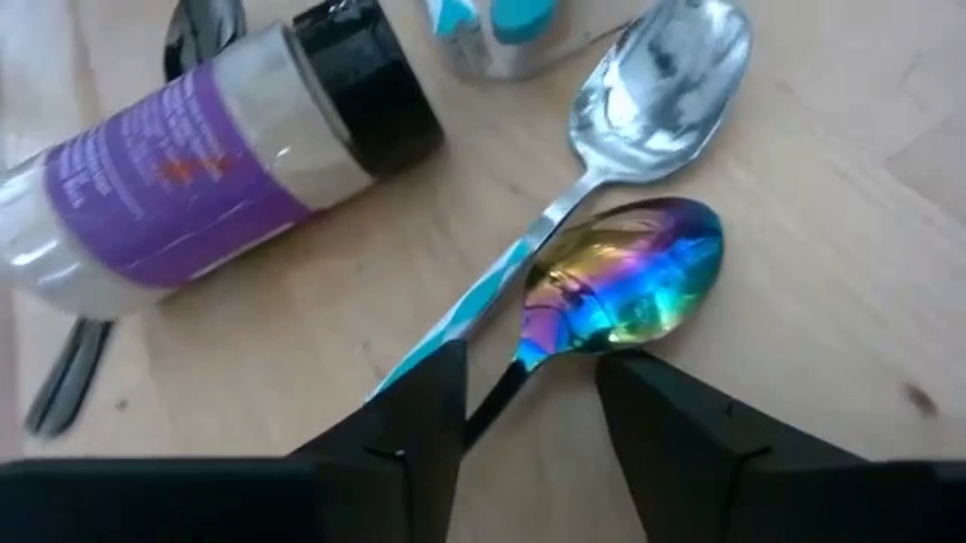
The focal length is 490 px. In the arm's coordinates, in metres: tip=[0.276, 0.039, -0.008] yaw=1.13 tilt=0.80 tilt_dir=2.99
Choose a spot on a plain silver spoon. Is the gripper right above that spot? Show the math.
Plain silver spoon: pixel (657, 76)
Spot straight below the gripper: (532, 356)
Error right in the image: about 0.035 m
Error up in the image: about 0.062 m
Image right, in the arm's axes = (cos(yaw), sin(yaw)) = (cos(1.13), sin(1.13)) = (0.427, 0.904)
Image up, in the arm's axes = (-sin(yaw), cos(yaw)) = (-0.904, 0.427)
Move = error right * image right + error up * image up = 0.035 * (0.427, 0.904) + 0.062 * (-0.904, 0.427) = (-0.041, 0.058) m
Goal = tip + move = (0.276, 0.039) + (-0.041, 0.058) = (0.235, 0.097) m
Distance to move = sqrt((-0.041)^2 + 0.058^2) = 0.071 m
Lined up (within 0.02 m)? 0.071 >= 0.02, so no
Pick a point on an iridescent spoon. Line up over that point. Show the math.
Iridescent spoon: pixel (619, 287)
Spot straight below the gripper: (532, 356)
Error right in the image: about 0.020 m
Error up in the image: about 0.008 m
Image right, in the arm's axes = (cos(yaw), sin(yaw)) = (cos(1.13), sin(1.13)) = (0.427, 0.904)
Image up, in the arm's axes = (-sin(yaw), cos(yaw)) = (-0.904, 0.427)
Move = error right * image right + error up * image up = 0.020 * (0.427, 0.904) + 0.008 * (-0.904, 0.427) = (0.001, 0.021) m
Goal = tip + move = (0.276, 0.039) + (0.001, 0.021) = (0.277, 0.060) m
Distance to move = sqrt(0.001^2 + 0.021^2) = 0.021 m
Lined up before the move (within 0.02 m)? 0.021 >= 0.02, so no
